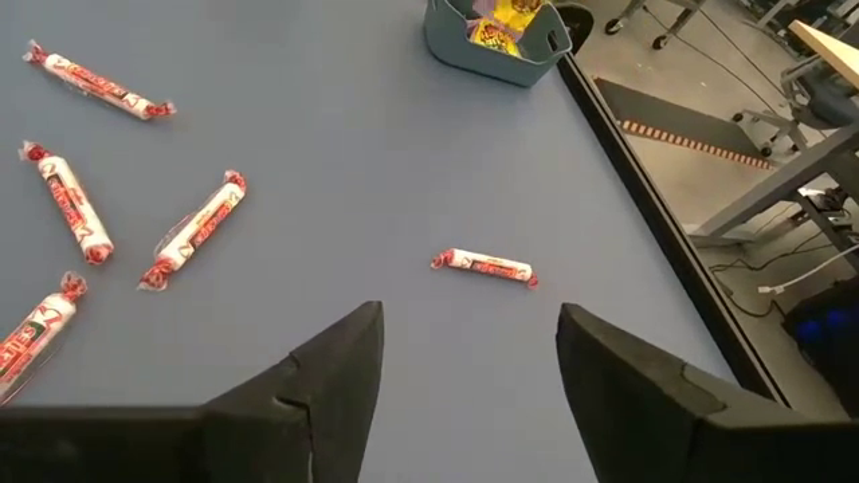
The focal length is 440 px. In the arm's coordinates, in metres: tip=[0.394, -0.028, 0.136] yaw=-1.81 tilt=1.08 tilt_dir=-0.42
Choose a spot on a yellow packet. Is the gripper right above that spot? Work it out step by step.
Yellow packet: at (490, 35)
Going straight down, the gripper lands at: (359, 454)
Error right in the picture ~ 0.088 m
Error up in the picture ~ 0.420 m
Picture right, in the arm's axes = (cos(yaw), sin(yaw)) = (cos(-1.81), sin(-1.81)) = (-0.237, -0.972)
Picture up, in the arm's axes = (-sin(yaw), cos(yaw)) = (0.972, -0.237)
Move = error right * picture right + error up * picture up = 0.088 * (-0.237, -0.972) + 0.420 * (0.972, -0.237) = (0.387, -0.185) m
Target = tip + move = (0.394, -0.028) + (0.387, -0.185) = (0.781, -0.213) m
Length of the move = sqrt(0.387**2 + (-0.185)**2) = 0.429 m
Lined up (within 0.02 m)? 0.429 >= 0.02, so no
